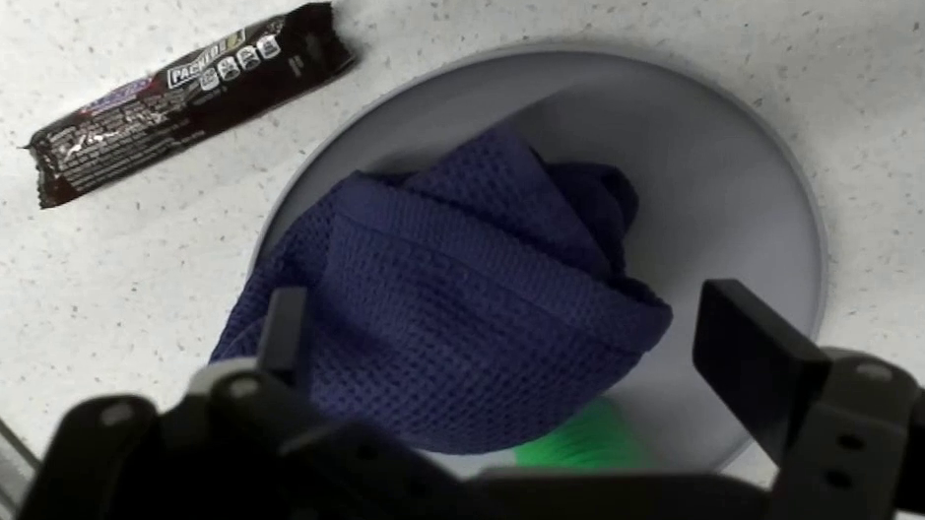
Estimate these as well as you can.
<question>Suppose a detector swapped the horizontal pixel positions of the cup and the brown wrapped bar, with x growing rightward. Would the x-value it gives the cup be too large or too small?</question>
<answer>Too small</answer>
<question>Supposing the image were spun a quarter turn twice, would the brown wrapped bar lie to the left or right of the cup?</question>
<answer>Right</answer>
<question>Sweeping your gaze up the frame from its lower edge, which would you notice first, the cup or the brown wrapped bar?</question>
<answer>The cup</answer>
